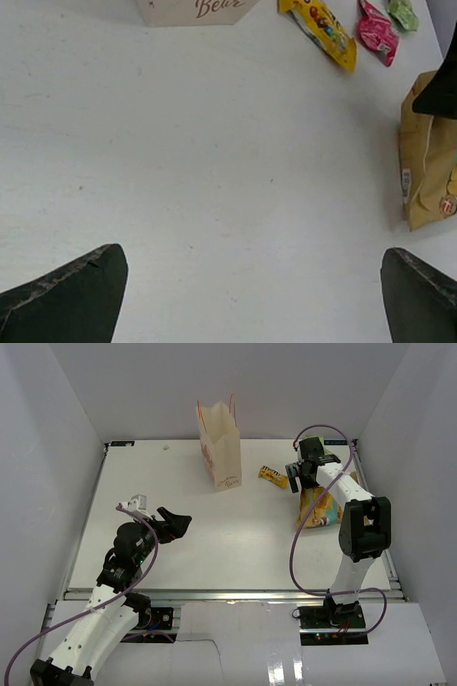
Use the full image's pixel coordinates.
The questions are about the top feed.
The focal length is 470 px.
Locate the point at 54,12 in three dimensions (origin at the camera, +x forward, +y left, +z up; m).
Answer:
(0.374, 0.131, 0.120)

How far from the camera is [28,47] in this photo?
0.352m

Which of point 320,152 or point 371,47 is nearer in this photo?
point 320,152

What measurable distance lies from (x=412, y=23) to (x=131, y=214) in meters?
0.612

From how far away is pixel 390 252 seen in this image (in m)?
0.135

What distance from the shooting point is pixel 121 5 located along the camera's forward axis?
1.366 feet

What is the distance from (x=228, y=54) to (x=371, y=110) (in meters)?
0.233

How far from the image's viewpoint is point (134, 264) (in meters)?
0.341

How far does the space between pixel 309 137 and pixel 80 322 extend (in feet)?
1.385

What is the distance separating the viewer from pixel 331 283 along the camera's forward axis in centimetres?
45.5

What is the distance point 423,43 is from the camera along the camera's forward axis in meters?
0.787

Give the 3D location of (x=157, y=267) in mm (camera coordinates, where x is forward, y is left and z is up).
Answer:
(351, 52, -72)

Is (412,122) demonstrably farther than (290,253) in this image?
Yes

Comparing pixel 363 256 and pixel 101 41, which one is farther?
pixel 363 256

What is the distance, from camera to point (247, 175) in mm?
437

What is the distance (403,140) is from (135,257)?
15.88 inches

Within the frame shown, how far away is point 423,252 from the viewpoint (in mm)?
576
